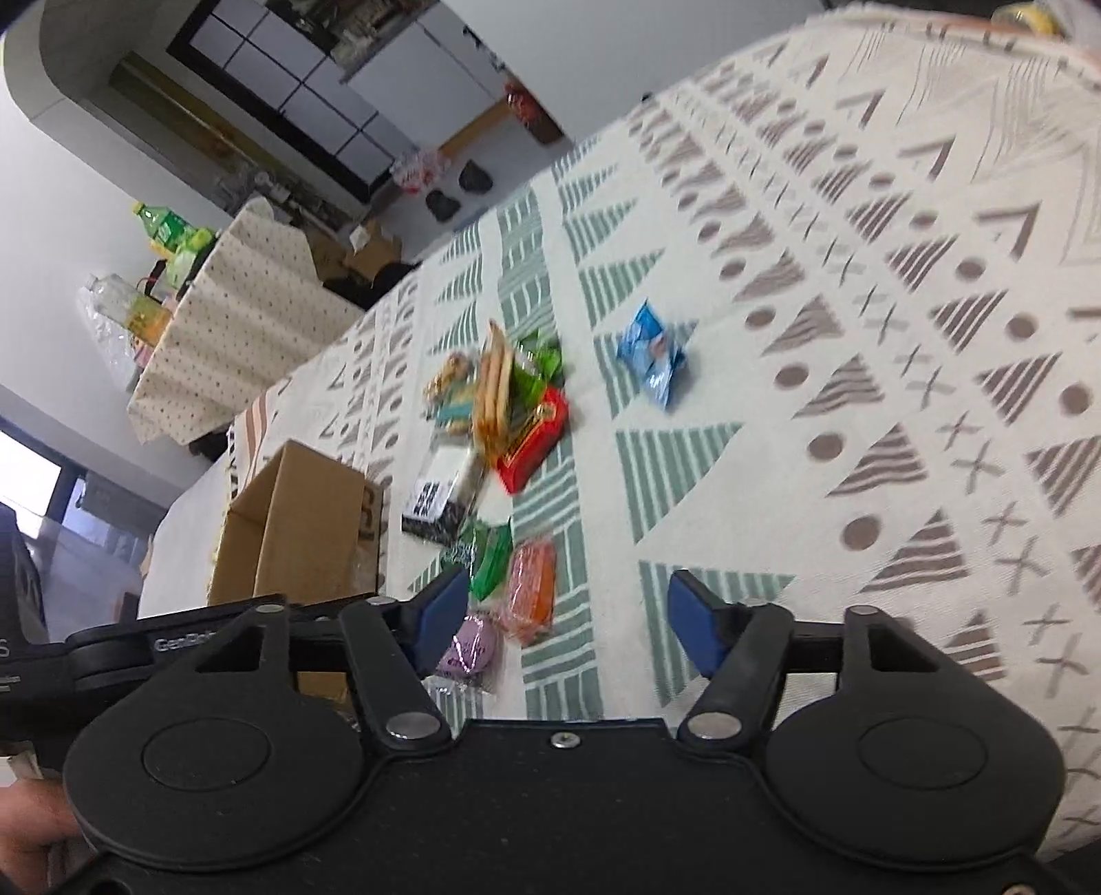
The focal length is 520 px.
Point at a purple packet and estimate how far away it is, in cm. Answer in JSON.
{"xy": [471, 644], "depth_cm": 27.1}
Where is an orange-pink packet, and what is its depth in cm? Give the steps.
Position in the image: (530, 587)
Endpoints: (504, 588), (555, 595)
Apparent size = sqrt((555 - 504)^2 + (595 - 588)^2) = 51 px
Real size: about 2.9 cm
Distance from the camera = focal length * real size / apparent size = 520 * 2.9 / 51 = 29.6 cm
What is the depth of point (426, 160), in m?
2.21
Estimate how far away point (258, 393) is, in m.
0.89
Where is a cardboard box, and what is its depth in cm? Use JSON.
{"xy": [303, 524], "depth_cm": 33.7}
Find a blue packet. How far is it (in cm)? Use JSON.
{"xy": [650, 352], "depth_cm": 28.5}
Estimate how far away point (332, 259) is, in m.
2.02
